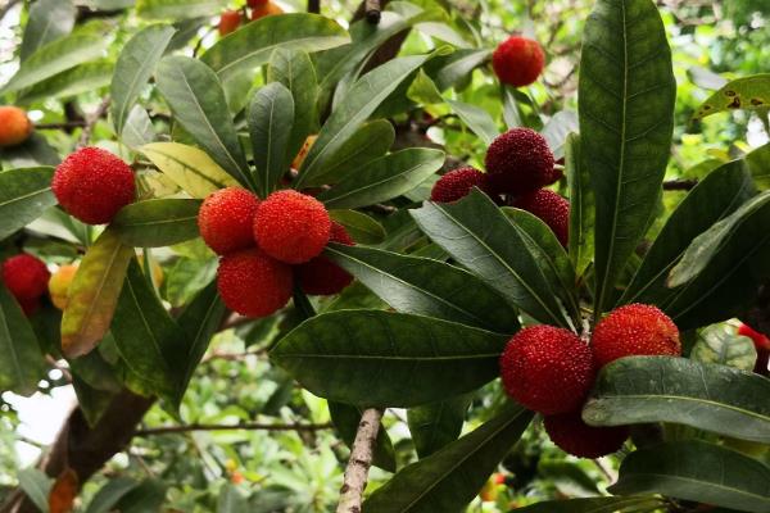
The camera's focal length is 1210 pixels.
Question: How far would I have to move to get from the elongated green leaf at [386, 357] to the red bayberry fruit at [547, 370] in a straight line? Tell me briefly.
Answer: Roughly 5.1 centimeters in a straight line.

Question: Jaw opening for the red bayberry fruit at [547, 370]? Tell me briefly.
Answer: It measures about 2.6 centimeters.

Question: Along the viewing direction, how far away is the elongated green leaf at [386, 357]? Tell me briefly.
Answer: Its depth is about 36.2 centimeters.

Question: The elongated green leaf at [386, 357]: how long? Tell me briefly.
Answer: Somewhere around 6.8 centimeters.

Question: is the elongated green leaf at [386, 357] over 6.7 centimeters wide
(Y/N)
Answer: N

